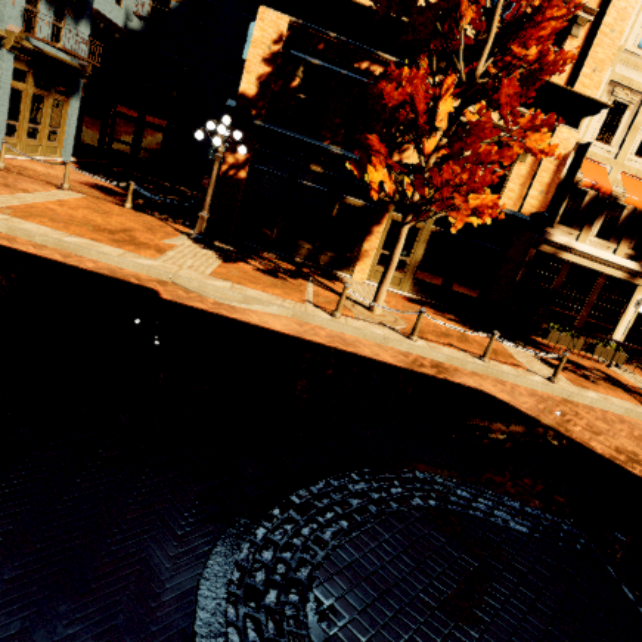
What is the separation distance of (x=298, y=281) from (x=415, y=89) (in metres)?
6.11

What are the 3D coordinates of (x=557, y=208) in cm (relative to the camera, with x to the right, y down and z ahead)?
(817, -387, 1597)

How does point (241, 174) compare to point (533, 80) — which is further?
point (241, 174)

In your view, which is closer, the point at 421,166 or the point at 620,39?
the point at 421,166

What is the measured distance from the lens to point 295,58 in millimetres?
14722

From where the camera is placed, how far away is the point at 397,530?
4.97 m

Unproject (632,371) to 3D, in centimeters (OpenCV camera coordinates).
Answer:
(1181, 190, 1735)

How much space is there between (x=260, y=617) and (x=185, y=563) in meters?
0.76

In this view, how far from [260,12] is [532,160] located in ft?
32.5

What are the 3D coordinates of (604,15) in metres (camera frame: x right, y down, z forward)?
(8.93, -9.60, 14.53)

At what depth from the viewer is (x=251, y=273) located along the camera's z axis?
12.9m

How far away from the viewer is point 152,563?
377 cm

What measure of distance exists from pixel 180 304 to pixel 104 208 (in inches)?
291

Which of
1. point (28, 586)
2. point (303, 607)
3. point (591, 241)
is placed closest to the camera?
point (28, 586)

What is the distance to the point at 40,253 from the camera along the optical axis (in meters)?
9.69

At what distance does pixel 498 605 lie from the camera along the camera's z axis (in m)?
4.27

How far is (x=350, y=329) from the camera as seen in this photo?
10955mm

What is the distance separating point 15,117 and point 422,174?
50.9 feet

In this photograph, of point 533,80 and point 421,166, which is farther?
point 421,166

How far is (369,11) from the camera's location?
14.0m

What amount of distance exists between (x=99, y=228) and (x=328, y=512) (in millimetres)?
10525

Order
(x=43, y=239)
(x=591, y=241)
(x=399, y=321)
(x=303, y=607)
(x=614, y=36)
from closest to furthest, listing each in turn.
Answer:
(x=303, y=607) < (x=43, y=239) < (x=399, y=321) < (x=614, y=36) < (x=591, y=241)

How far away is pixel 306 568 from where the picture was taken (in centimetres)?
410
